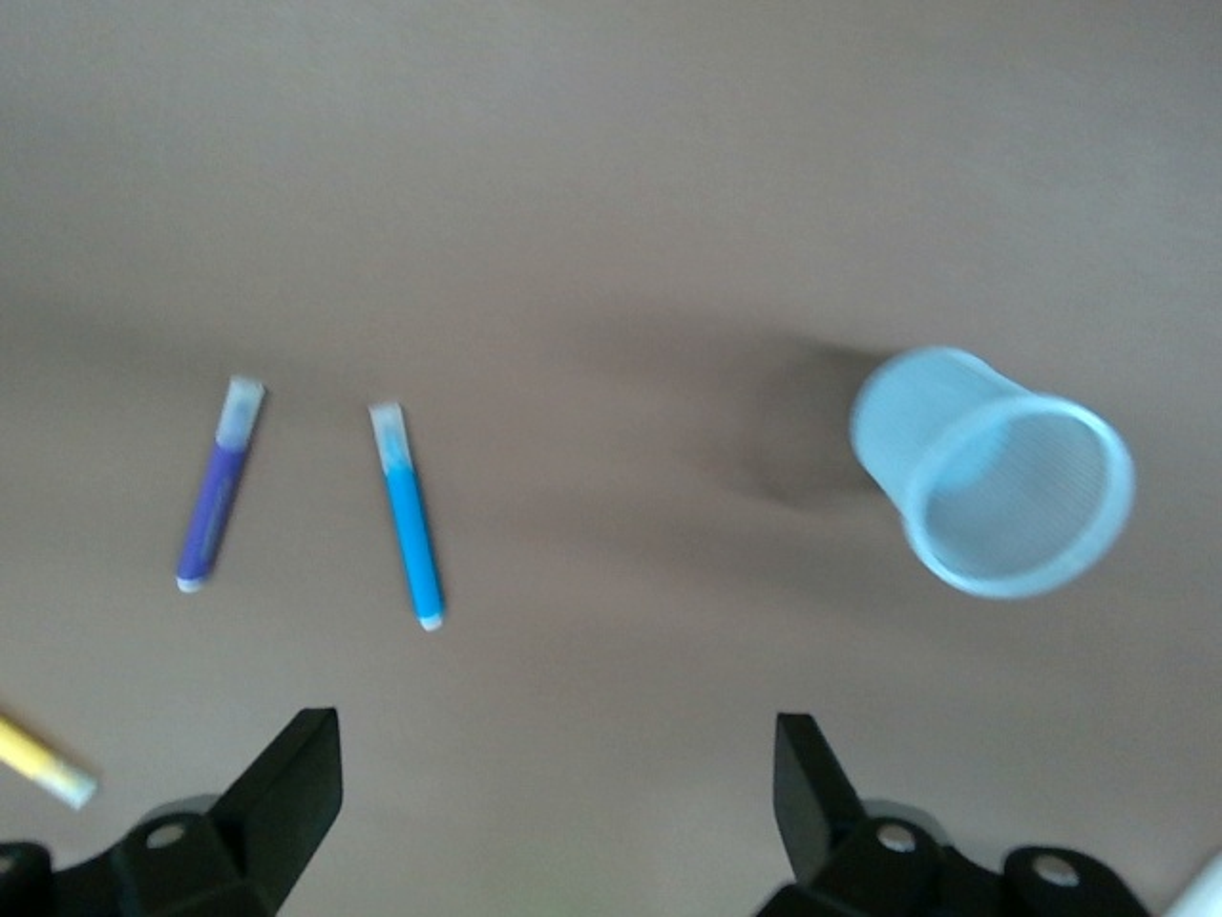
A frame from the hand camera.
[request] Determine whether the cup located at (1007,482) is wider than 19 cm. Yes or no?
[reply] No
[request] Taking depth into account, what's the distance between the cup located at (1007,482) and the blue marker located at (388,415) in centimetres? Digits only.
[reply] 32.2
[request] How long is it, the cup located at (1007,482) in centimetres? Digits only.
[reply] 12.8
